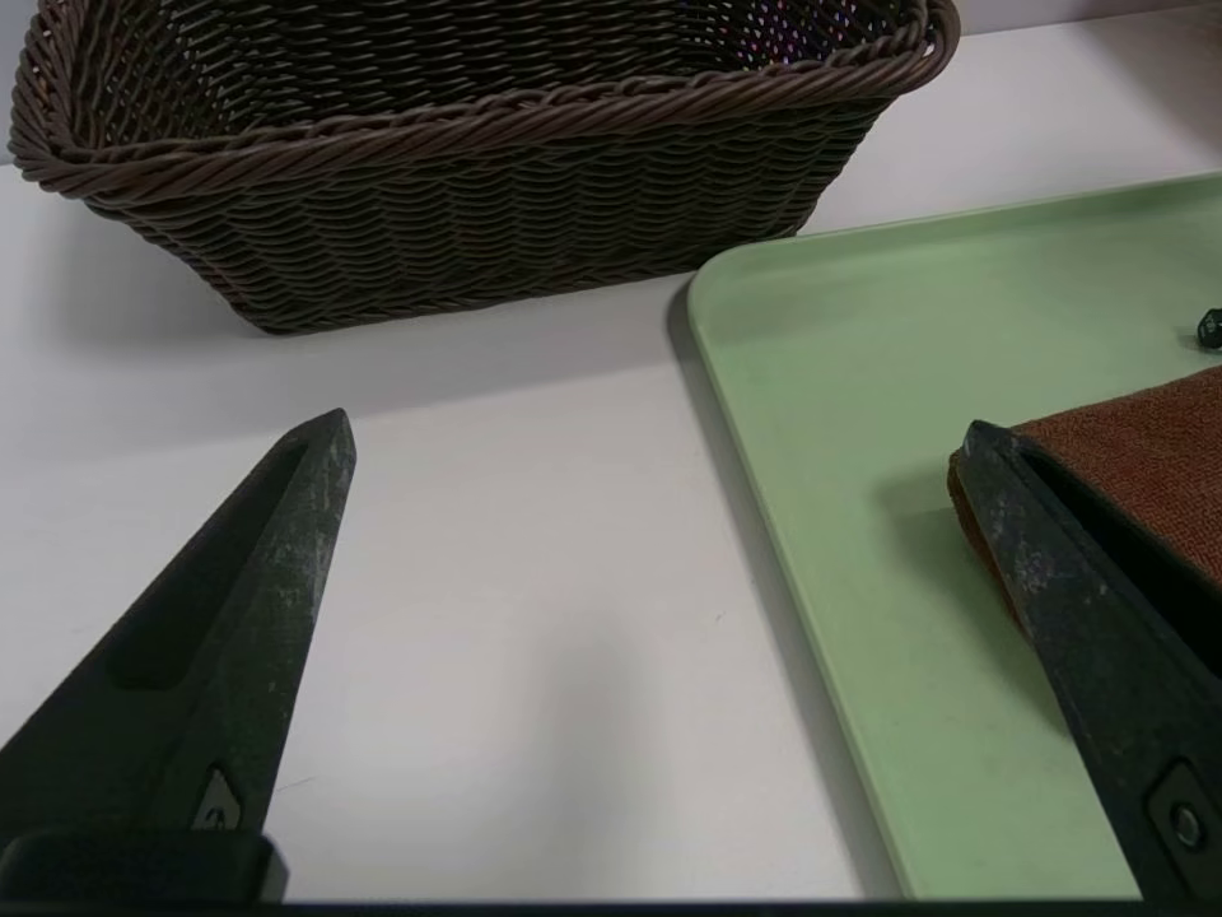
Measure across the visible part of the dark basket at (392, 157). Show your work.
Physical span ≈ 26.4 cm
Edge pixels: (19, 166), (842, 166)
Apparent span = 842 - 19 = 823 px
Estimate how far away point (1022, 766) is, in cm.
21.5
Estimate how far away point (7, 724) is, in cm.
23.6
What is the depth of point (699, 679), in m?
0.236
